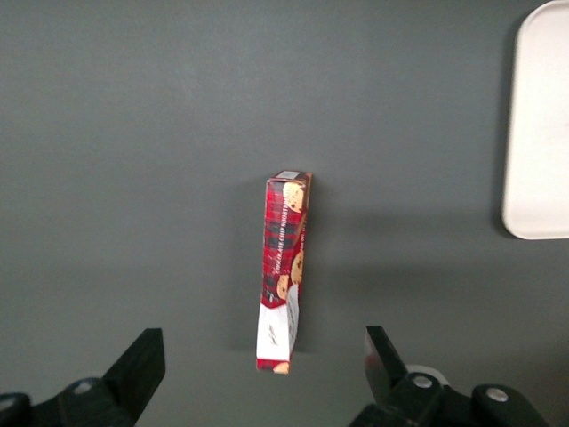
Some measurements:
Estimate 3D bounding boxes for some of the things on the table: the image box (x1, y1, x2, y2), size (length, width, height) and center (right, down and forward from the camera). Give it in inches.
red cookie box: [256, 171, 312, 374]; [9.3, 1.8, 3.7]; [0.0, 2.6, 16.7] in

